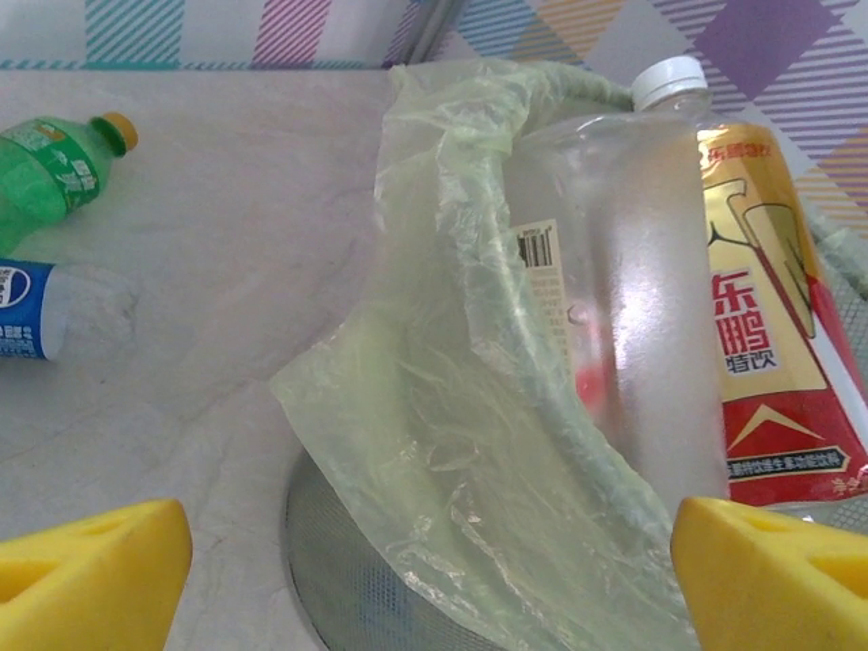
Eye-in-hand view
- In this wrist-cam shot, is the green bottle right of the fingers?
= no
- In this wrist-cam shot, is the blue label right of the fingers?
= no
- Depth of the green bottle from the viewer (centimeters)? Round it.
= 35
- Along the gripper frame's vertical axis, how far is the green bottle from where the gripper points (centimeters)? Round it.
= 2 up
- how far ahead along the gripper direction is the blue label
In centimeters, please. Round it.
= 21
